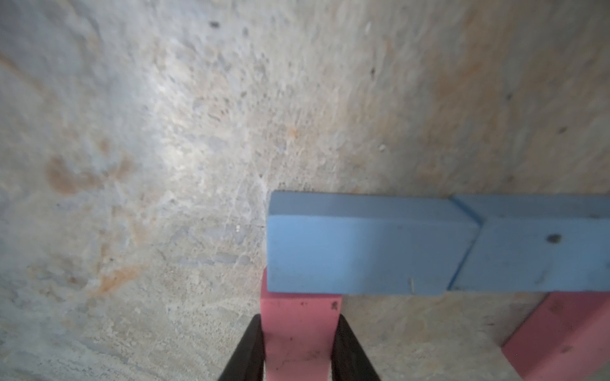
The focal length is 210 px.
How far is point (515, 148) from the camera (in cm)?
6.5
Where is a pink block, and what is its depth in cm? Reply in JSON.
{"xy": [299, 318], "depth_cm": 7.6}
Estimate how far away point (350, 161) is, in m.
0.067
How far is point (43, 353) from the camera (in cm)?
11.3
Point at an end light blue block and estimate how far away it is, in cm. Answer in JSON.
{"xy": [541, 248], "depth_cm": 6.4}
